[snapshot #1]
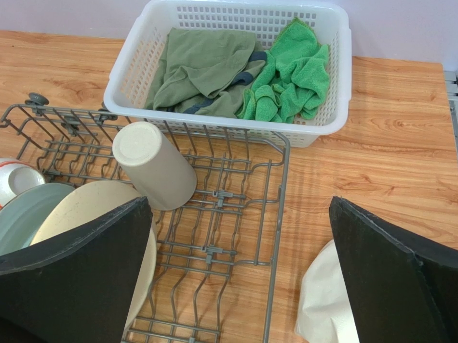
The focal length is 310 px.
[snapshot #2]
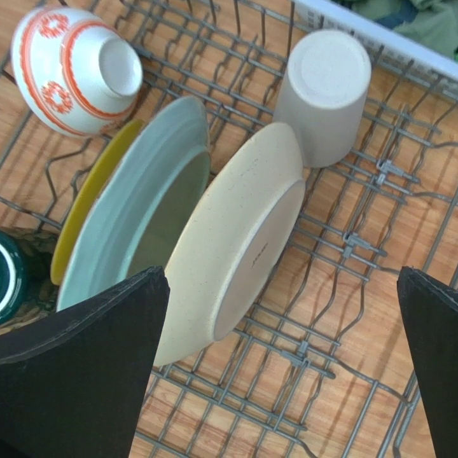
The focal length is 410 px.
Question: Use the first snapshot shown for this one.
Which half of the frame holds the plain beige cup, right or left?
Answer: left

